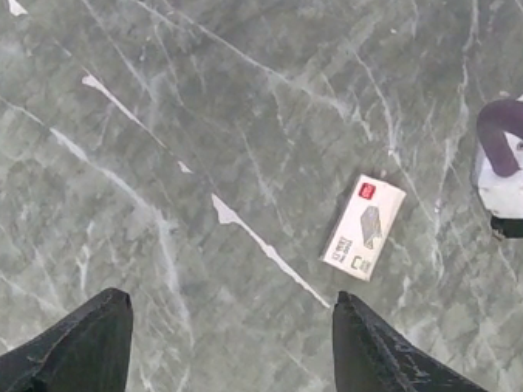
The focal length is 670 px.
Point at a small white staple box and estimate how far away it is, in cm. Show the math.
Position in the image: (375, 203)
Endpoints: (344, 272), (383, 183)
Size in pixels = sqrt((383 - 344)^2 + (272 - 183)^2) = 97 px
Actual size ≈ 5.4 cm
Depth = focal length * actual size / size in pixels = 670 * 5.4 / 97 = 37.3 cm
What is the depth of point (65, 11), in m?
0.43
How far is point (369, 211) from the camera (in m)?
0.37
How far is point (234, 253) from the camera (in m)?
0.40
